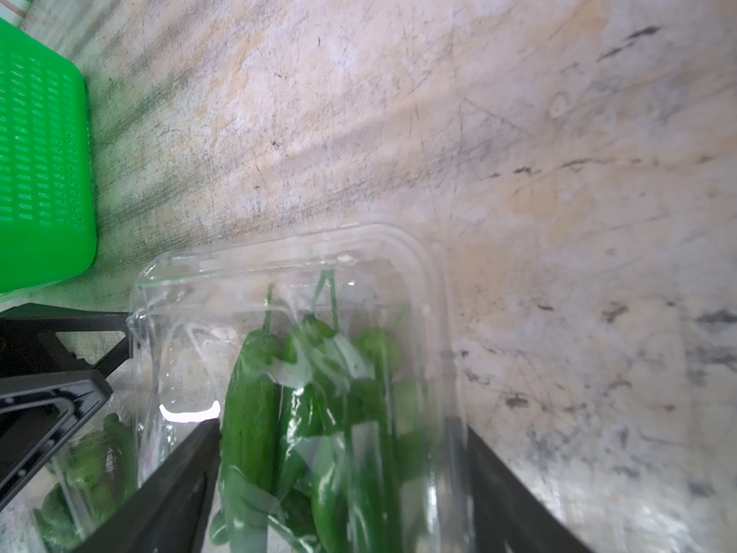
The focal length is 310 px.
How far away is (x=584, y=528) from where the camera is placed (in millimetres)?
119

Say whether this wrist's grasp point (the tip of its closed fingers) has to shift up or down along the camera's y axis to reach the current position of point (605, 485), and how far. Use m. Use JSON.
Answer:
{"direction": "down", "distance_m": 0.018}

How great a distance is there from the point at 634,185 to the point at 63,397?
0.751 feet

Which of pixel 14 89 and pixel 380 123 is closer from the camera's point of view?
pixel 380 123

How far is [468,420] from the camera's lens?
13.3cm

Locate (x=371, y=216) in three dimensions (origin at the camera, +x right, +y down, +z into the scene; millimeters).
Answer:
(0, -27, 148)

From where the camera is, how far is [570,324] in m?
0.118

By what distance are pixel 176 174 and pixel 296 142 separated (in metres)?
0.114

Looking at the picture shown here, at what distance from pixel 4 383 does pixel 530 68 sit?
235 millimetres

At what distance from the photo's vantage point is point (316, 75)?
0.158m

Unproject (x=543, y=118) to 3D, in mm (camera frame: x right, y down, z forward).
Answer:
(63, -53, 118)

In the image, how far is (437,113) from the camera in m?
0.134

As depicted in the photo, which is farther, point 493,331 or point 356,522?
point 493,331

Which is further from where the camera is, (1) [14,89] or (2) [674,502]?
(1) [14,89]

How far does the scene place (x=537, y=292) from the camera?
12.1cm

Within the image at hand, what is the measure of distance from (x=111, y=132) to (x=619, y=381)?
382 millimetres

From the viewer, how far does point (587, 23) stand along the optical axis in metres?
0.112

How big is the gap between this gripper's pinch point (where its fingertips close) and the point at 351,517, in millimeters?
23

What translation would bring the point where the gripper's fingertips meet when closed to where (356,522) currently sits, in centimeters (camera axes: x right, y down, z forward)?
(0.7, 2.3, 0.2)

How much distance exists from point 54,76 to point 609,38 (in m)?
0.400

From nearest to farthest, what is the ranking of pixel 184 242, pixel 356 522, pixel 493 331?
pixel 356 522 < pixel 493 331 < pixel 184 242

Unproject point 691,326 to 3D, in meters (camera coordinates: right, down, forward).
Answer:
(0.095, 0.014, 0.106)

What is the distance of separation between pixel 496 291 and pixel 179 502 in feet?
0.387

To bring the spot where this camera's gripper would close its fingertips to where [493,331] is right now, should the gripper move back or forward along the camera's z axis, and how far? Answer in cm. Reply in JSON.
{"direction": "forward", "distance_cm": 3.2}

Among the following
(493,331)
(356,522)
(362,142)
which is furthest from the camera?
(362,142)

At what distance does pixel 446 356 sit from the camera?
136mm

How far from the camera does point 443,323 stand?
0.446 ft
